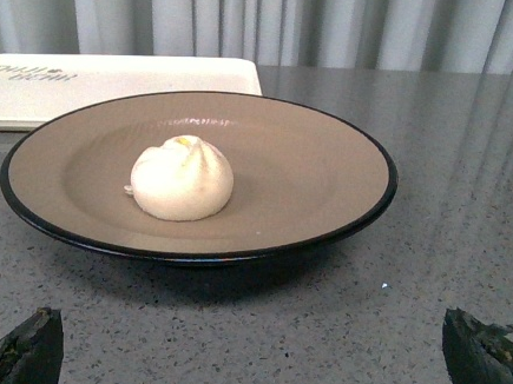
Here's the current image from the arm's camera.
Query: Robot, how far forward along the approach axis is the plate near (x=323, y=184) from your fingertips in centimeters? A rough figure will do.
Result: ~18 cm
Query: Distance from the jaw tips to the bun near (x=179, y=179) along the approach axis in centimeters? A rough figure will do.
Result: ~15 cm
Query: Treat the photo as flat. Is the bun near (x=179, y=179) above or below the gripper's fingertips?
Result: above
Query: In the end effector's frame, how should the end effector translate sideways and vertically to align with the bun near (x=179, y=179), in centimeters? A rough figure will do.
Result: left 2 cm, down 4 cm
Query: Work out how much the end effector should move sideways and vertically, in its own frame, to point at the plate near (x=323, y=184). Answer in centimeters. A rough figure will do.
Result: right 6 cm, down 5 cm
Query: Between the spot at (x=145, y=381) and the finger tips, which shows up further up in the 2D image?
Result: the finger tips
